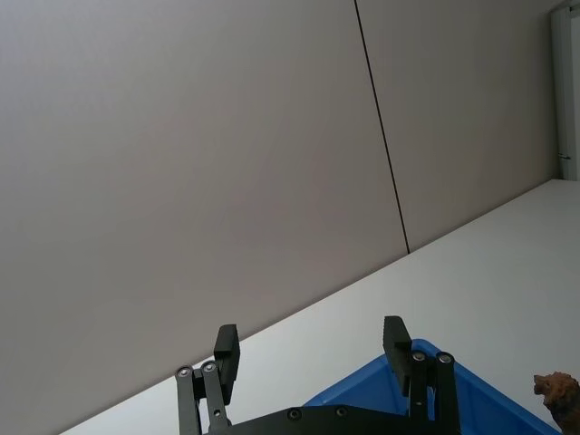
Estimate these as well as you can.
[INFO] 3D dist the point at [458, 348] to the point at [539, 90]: 24.6in
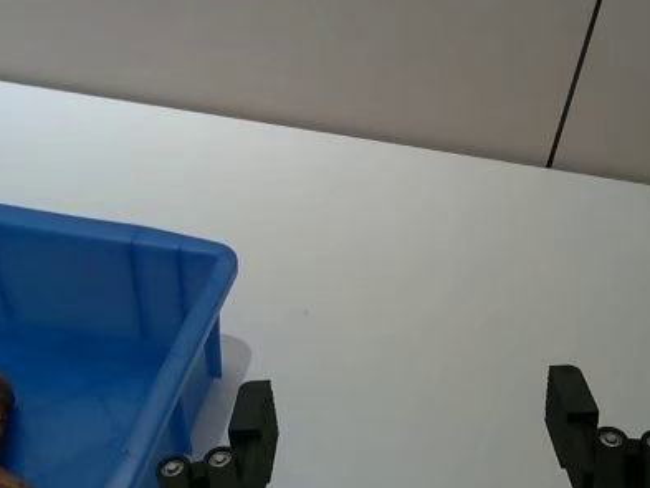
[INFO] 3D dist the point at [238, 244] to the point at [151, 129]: 6.3in
